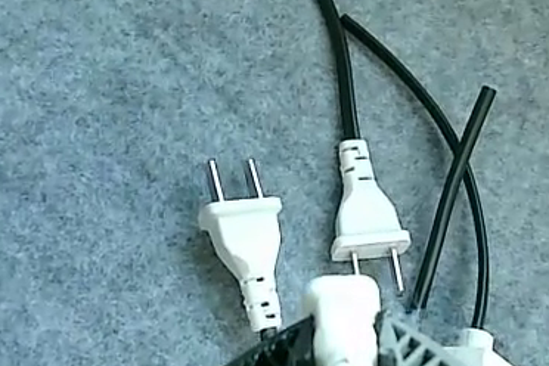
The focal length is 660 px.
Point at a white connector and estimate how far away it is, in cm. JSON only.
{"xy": [241, 225], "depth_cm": 19.7}
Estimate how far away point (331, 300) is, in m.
0.132
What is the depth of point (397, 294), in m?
0.215
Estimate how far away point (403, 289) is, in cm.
21.6
